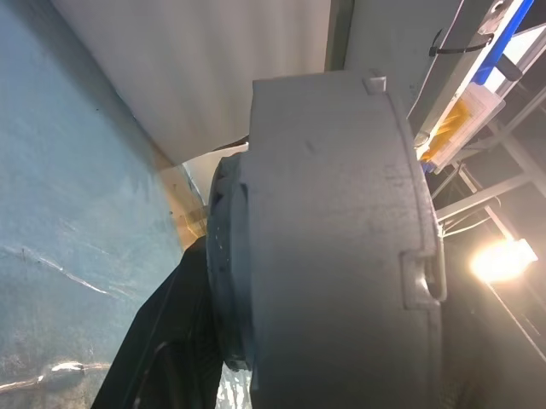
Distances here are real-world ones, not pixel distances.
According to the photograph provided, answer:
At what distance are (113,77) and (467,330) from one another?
2.155 feet

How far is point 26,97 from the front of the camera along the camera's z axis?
0.945ft

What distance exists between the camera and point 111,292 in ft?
0.90

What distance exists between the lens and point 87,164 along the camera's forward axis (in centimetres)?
35.9

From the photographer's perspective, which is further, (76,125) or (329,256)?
(76,125)

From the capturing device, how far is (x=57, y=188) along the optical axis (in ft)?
0.88

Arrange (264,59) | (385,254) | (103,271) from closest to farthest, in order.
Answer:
(385,254), (103,271), (264,59)

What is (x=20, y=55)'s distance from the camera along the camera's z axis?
12.38 inches

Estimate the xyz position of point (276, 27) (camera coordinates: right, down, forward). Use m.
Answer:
(0.004, -0.344, 0.622)

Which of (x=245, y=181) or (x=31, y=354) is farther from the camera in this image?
(x=31, y=354)

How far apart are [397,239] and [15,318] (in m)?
0.19

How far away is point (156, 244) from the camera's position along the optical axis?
48.3 cm

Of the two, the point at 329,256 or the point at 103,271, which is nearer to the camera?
the point at 329,256

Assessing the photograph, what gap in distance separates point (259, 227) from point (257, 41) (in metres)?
0.66

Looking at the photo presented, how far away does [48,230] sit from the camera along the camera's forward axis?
22.8 centimetres

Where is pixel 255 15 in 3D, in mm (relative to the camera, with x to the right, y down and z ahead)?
(-34, -343, 579)

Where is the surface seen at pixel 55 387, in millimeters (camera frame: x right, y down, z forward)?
(-114, 92, 171)

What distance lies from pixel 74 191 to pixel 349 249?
1.009 ft

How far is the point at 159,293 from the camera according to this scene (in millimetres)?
69

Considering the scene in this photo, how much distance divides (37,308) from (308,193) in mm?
191

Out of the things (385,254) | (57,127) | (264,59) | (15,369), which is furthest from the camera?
(264,59)

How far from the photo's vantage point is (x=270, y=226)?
0.06 m

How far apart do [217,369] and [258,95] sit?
63 mm
